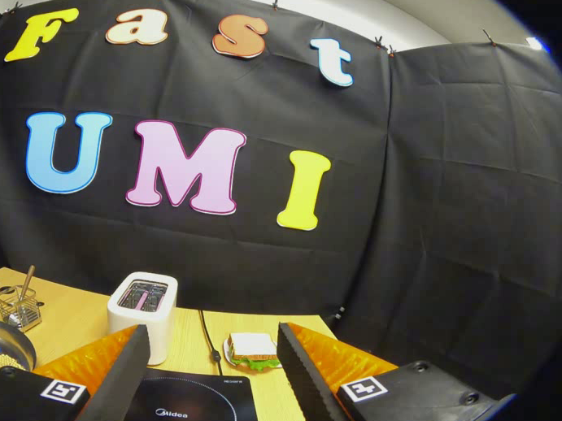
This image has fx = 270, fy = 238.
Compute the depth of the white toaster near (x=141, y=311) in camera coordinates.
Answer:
42.1 cm.
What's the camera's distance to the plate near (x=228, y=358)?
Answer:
51.1 cm.
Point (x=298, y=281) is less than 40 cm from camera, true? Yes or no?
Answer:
No.
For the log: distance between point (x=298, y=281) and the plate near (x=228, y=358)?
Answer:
53.4 cm.
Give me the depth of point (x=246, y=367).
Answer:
49.2 cm.
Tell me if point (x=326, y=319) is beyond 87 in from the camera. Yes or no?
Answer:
No.
